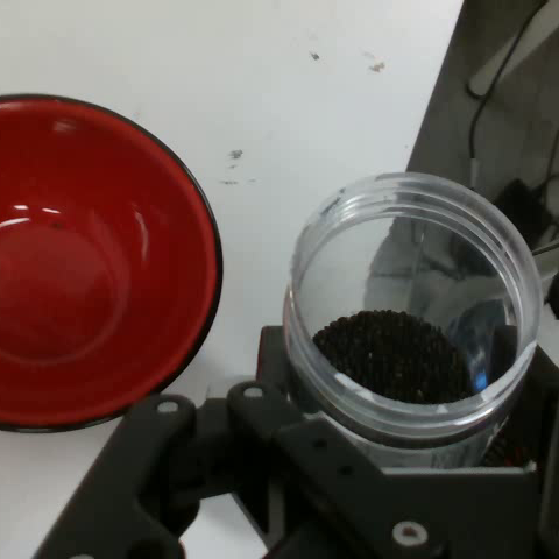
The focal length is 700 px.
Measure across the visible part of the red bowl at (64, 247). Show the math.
Physical size: about 15.1 cm
Opposite edges: (64, 98), (64, 427)
Size in pixels = 427 - 98 = 329 px
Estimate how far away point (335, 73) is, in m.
0.474
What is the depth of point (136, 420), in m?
0.134
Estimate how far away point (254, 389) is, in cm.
14.7
